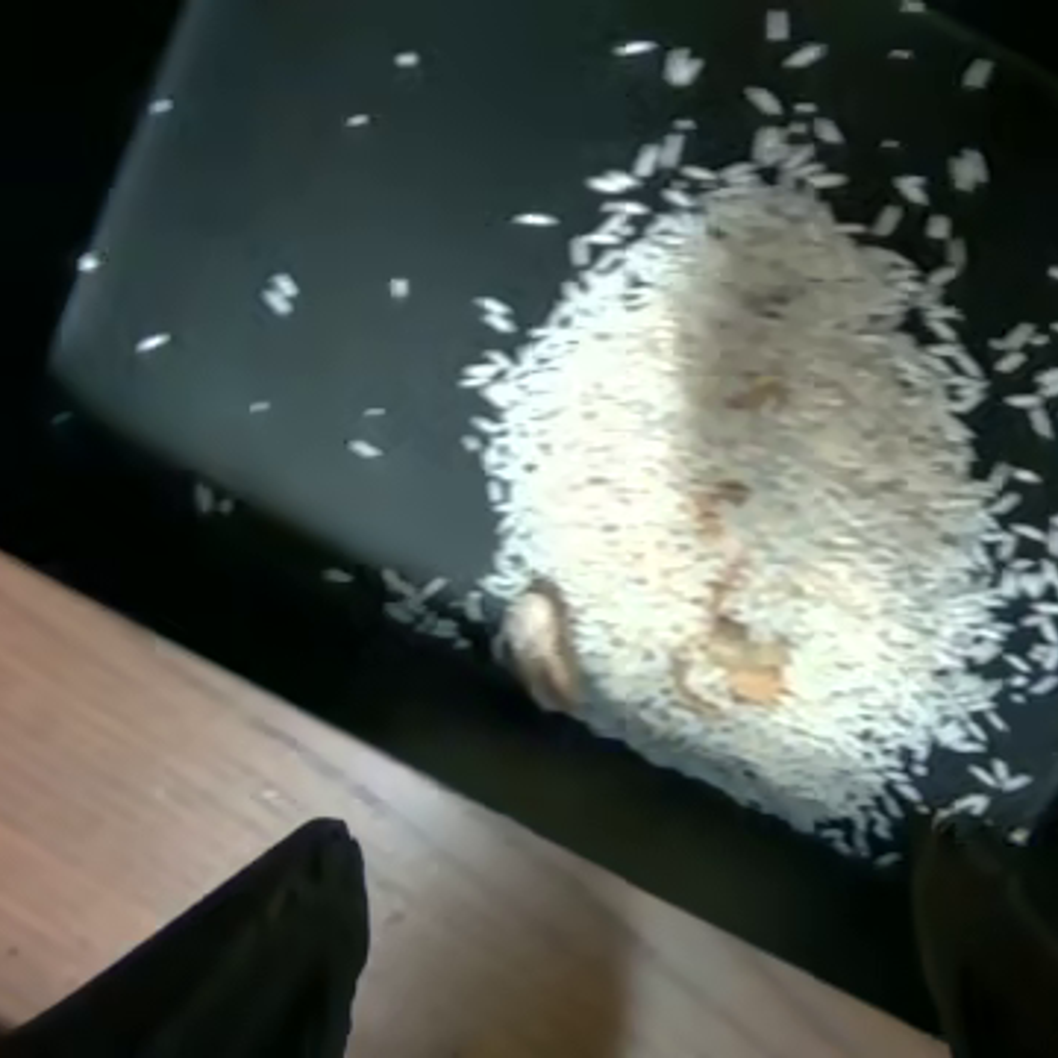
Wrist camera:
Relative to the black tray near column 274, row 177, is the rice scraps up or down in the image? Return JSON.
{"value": "down"}

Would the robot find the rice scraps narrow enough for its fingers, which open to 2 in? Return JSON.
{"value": false}

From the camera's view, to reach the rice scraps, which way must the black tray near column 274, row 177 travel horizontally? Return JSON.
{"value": "right"}

